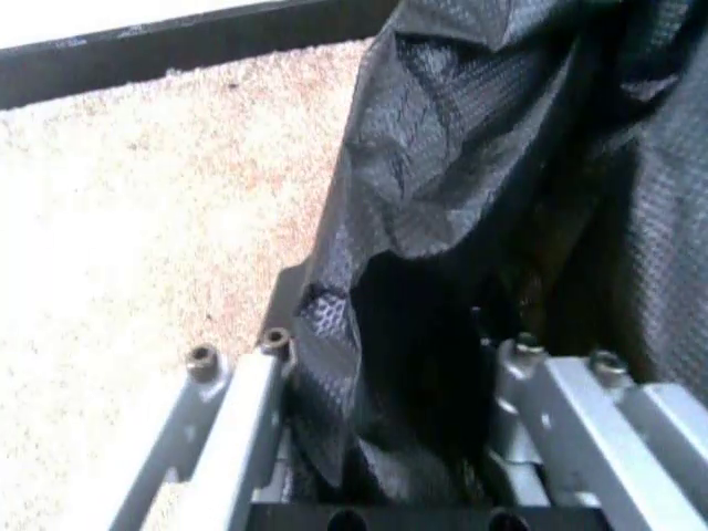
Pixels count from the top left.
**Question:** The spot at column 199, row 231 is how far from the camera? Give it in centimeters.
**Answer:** Estimated at 37.2 centimetres.

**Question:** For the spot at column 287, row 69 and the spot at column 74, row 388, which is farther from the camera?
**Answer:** The spot at column 287, row 69 is deeper.

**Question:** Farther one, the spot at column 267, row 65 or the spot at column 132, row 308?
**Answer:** The farther one is the spot at column 267, row 65.

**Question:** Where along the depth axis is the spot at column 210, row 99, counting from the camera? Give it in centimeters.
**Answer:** Looks like 42.0 centimetres.

